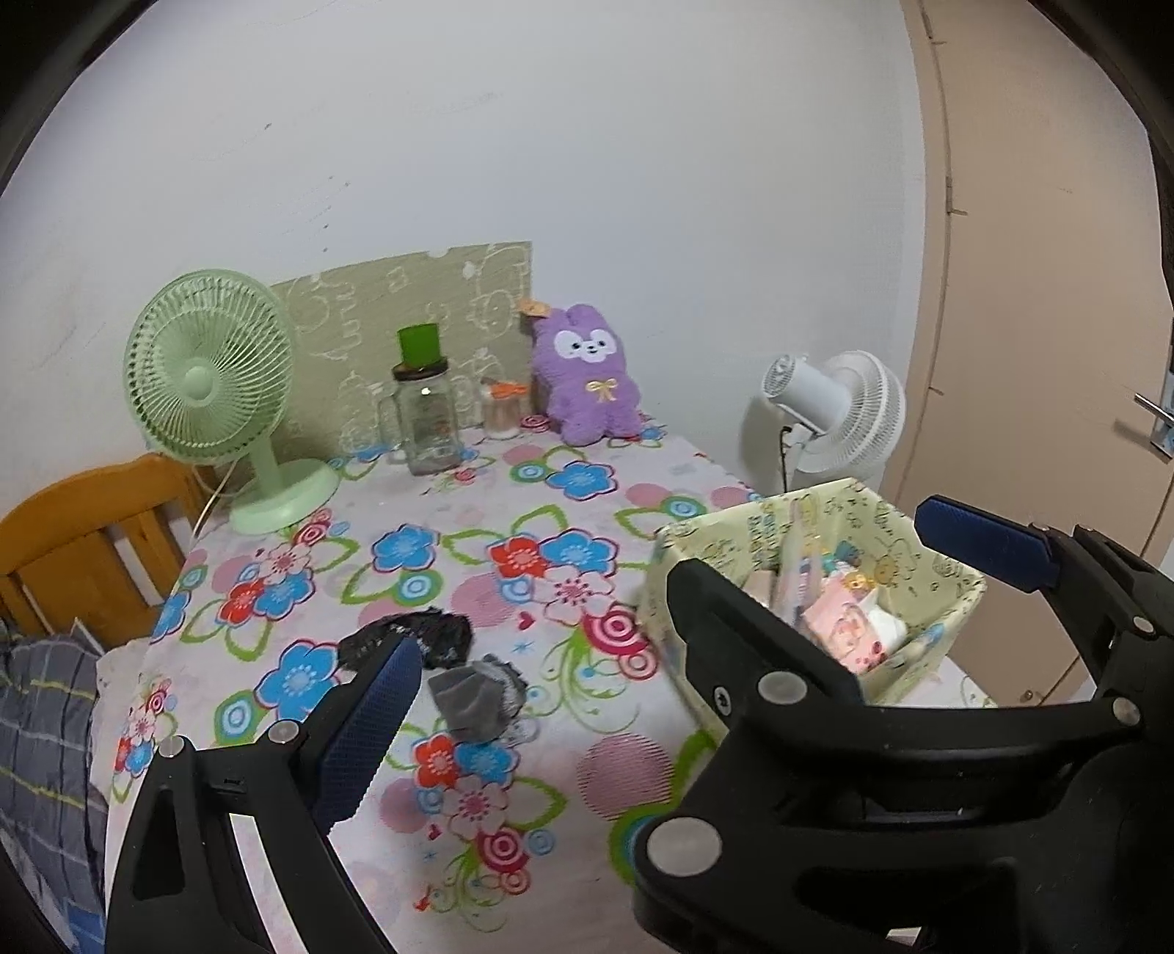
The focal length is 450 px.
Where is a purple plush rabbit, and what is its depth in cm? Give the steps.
Location: (580, 362)
Opposite edges: (544, 381), (624, 357)
Span in the image = √((624 − 544)² + (381 − 357)²) = 84 px
Actual span ≈ 12.0 cm
Distance from the camera = focal length × actual span / span in the image = 450 × 12.0 / 84 = 64.3 cm
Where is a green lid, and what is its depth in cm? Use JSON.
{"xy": [417, 339], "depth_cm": 48.0}
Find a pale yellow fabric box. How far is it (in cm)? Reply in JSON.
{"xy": [927, 588], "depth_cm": 26.6}
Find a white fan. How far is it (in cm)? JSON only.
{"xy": [845, 405], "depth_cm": 72.4}
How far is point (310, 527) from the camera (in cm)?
46.2
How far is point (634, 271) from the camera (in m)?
0.664
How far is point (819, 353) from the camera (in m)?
0.905
